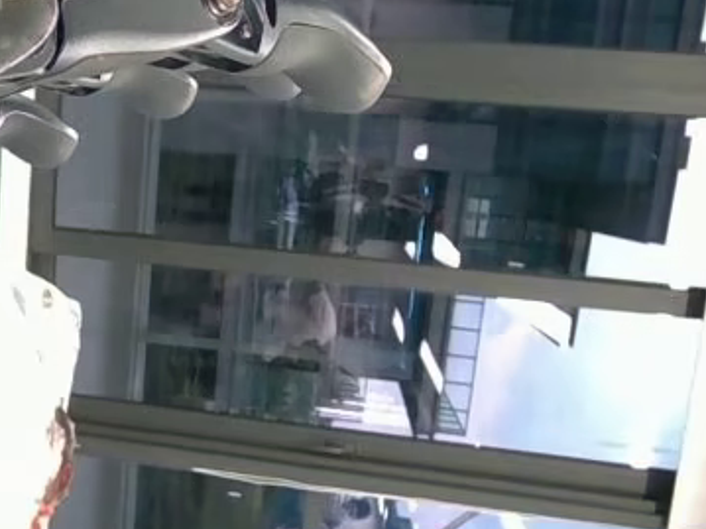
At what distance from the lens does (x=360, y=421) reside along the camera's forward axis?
2.373m

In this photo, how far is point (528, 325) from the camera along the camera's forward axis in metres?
2.343

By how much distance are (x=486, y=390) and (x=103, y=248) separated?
3.675 feet

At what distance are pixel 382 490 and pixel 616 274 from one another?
0.820 metres

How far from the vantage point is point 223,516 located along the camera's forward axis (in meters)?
2.393

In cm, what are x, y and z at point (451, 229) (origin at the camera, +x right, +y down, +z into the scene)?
(24.2, -9.0, 232.4)

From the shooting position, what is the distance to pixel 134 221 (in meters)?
2.338

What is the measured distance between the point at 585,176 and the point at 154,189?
3.668 feet

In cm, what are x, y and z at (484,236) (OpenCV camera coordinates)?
(32.6, -6.8, 232.5)

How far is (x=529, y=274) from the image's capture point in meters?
2.326

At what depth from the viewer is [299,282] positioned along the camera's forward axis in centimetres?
234.4

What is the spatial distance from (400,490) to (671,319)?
31.87 inches

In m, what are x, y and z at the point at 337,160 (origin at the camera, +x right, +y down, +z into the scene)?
(-0.052, -0.276, 2.314)

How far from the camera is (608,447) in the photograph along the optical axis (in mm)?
2361

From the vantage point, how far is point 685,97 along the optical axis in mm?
2272

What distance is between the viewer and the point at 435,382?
7.743 feet

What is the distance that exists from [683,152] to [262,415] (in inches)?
49.48

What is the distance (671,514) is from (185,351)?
1.302 meters
